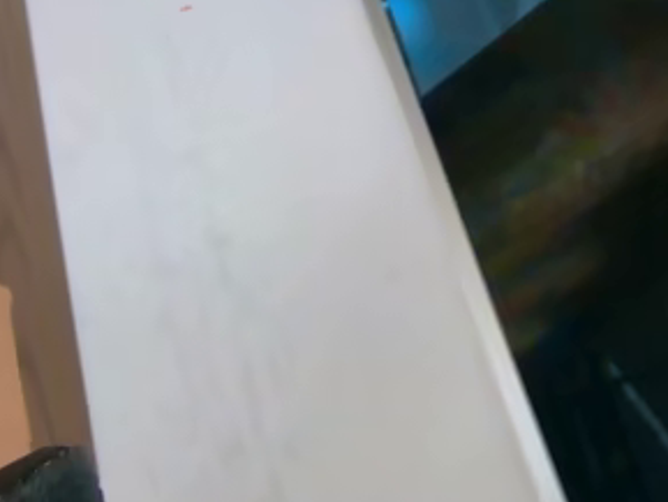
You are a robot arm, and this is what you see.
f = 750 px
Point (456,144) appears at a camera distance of 79.8 centimeters.
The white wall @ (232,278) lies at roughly 73.9 centimeters from the camera.
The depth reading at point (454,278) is 70.8 centimeters.
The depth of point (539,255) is 74.2 centimeters.
